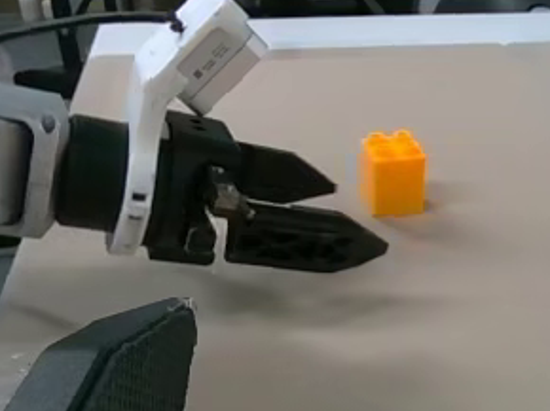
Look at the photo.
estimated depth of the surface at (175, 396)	91 millimetres
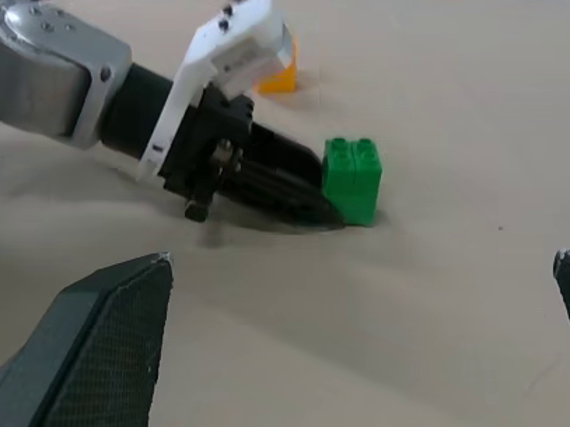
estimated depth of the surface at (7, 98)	267 millimetres
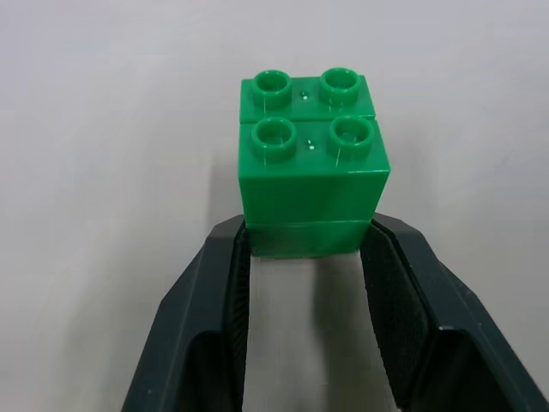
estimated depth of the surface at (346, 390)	83 millimetres
